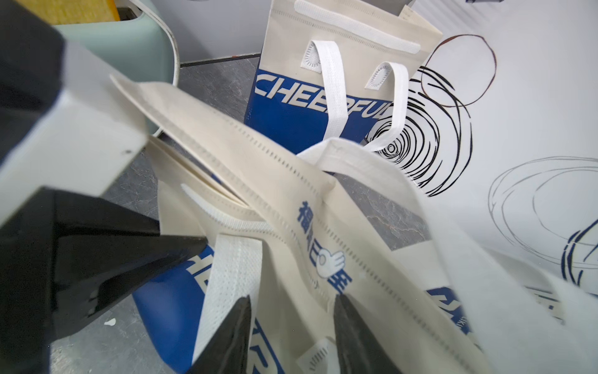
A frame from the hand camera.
You point straight at the bag at pixel (329, 42) after moving 35 millimeters to the right and 115 millimeters up.
The lateral correction needed for the white handle strap at pixel (322, 60) is to the right.
Along the gripper's pointing direction, the bag at pixel (329, 42) lies ahead of the fingertips by 190 millimeters.
The remaining forward travel before the fingers are even with the white handle strap at pixel (322, 60) is 173 millimeters.
